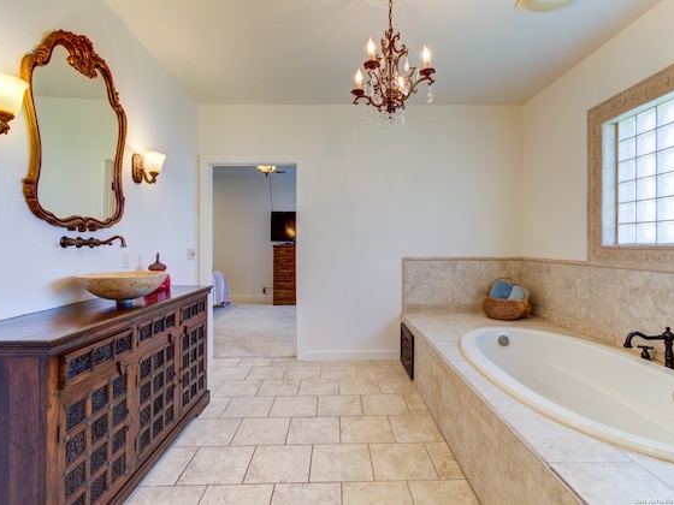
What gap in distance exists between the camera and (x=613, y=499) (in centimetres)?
91

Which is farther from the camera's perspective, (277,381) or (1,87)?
(277,381)

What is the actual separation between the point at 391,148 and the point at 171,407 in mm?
2862

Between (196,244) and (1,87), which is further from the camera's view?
(196,244)

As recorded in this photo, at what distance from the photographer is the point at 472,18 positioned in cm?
208

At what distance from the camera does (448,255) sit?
3.44 m

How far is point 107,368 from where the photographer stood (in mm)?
1454

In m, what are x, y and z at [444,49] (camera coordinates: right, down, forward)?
(0.79, -1.49, 2.44)

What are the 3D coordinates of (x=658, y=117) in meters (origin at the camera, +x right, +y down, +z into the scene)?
(2.01, -0.85, 2.02)

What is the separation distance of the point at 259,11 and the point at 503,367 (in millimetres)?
3023

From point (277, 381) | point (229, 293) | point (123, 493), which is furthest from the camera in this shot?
point (229, 293)

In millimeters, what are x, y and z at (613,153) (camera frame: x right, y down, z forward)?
(1995, -716, 2348)

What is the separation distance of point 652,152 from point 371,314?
2519 millimetres

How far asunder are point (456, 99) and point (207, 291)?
288 centimetres

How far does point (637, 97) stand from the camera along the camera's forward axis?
2058 millimetres

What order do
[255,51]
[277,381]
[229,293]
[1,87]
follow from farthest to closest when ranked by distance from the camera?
[229,293] → [277,381] → [255,51] → [1,87]

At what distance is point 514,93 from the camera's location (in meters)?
3.12

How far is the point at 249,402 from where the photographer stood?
260 centimetres

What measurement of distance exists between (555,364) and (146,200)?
322 cm

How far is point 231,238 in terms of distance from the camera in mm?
7056

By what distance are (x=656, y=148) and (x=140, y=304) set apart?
3177 millimetres

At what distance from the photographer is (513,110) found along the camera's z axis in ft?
11.2

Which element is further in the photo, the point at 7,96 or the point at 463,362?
the point at 463,362
